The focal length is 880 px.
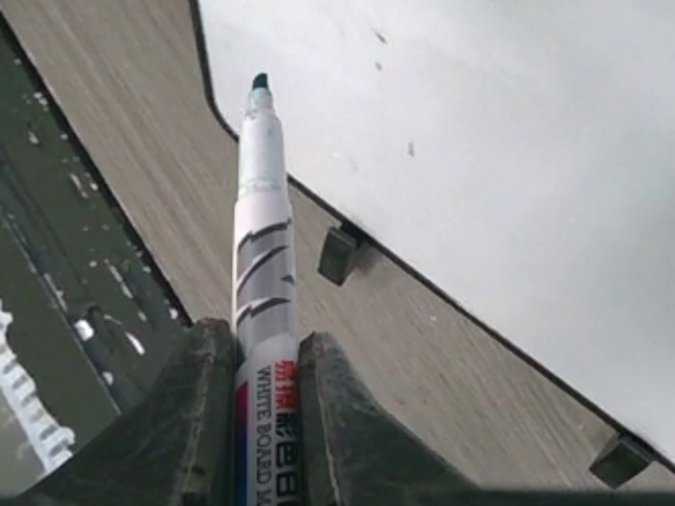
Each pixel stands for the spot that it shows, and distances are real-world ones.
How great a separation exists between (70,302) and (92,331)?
2.1 cm

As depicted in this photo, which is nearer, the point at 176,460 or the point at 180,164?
the point at 176,460

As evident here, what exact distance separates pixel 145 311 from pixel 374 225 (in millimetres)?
144

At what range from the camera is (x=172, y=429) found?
0.097 metres

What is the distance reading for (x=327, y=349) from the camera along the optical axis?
129mm

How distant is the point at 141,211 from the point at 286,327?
0.338 m

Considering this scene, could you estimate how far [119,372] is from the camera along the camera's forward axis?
46.8cm

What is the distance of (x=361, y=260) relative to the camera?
409mm

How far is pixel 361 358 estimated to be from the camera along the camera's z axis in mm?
414

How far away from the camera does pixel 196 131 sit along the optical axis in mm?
437

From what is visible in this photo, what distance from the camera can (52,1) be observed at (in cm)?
46.5

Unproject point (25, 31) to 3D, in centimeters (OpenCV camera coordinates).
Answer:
(-17.2, -12.2, 47.4)

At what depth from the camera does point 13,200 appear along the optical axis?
0.485m

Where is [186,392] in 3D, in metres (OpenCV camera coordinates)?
(-0.019, 0.018, 0.111)

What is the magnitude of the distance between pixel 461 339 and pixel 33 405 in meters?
0.251

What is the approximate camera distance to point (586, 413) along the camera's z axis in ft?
1.234

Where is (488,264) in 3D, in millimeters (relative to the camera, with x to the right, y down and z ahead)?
(57, 4, 343)

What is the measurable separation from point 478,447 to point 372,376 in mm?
57
